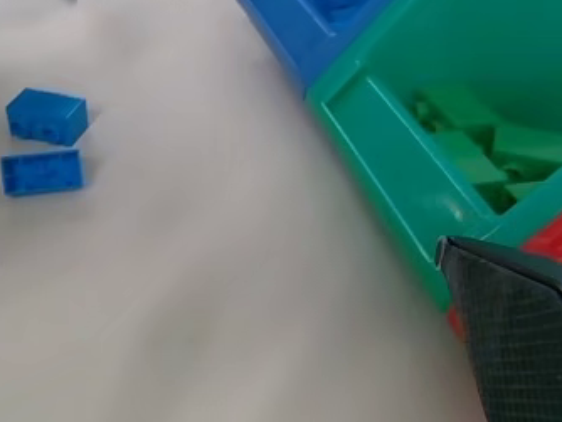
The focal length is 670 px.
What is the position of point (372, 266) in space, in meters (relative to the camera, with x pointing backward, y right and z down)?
(-0.246, 0.032, 0.020)

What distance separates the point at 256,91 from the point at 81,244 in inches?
5.39

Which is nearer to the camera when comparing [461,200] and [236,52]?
[461,200]

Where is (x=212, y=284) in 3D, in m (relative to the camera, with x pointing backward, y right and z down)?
(-0.232, -0.024, 0.026)

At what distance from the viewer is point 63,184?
0.263 meters

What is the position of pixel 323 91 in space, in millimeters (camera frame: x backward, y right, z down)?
(-269, 16, -47)

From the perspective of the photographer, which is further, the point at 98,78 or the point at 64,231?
the point at 98,78

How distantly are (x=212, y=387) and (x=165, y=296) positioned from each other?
4.0cm

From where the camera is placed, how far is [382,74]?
26.9cm

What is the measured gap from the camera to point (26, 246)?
24.0 cm

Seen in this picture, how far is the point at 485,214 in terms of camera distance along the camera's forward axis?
7.97 inches

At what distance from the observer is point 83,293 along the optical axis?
0.733ft

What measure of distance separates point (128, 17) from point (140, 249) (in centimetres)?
20.8

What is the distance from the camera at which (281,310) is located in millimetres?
226

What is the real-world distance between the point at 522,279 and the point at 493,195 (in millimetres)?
157

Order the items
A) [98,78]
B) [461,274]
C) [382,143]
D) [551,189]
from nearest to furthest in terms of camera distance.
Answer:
[461,274]
[551,189]
[382,143]
[98,78]

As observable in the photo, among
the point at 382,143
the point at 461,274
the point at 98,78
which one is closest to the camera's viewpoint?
the point at 461,274

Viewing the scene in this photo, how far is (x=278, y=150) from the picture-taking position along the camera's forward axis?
0.300 m

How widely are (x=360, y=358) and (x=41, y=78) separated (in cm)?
22.4

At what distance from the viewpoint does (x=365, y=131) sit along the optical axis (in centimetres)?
24.9

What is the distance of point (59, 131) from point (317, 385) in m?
0.159

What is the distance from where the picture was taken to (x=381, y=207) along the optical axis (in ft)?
0.760

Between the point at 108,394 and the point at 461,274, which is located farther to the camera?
the point at 108,394
